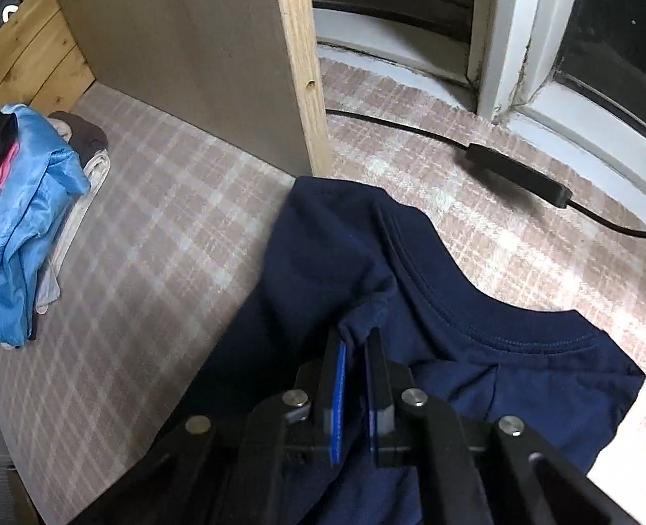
Q: How far back from the lens is the plaid cover at (174, 230) in cm? Roughly is fine. Say it as you would aloud.
A: twenty-two centimetres
Q: From the camera's point of view, which is nearer: the navy T-shirt at (456, 348) or the point at (145, 417)?
A: the navy T-shirt at (456, 348)
Q: Which is further off, the point at (575, 433) or the point at (476, 451)?
A: the point at (575, 433)
Q: Tell me how far into the scene the point at (251, 363) sits, measured from the camera. Report lengths in cm. Roughly is fine. Say it as you would aloud.
A: sixteen centimetres
Q: If I drew a straight line from the navy T-shirt at (456, 348) to the plaid cover at (174, 230), how long would it be in cm? Roughly is fine. Say it as you would aloud.
A: twenty centimetres
Q: For this photo, is the point at (584, 318) or the point at (581, 443) closer to the camera?
A: the point at (581, 443)
Q: For this image, is the point at (154, 272) less than 10 centimetres away from the camera?
A: nope
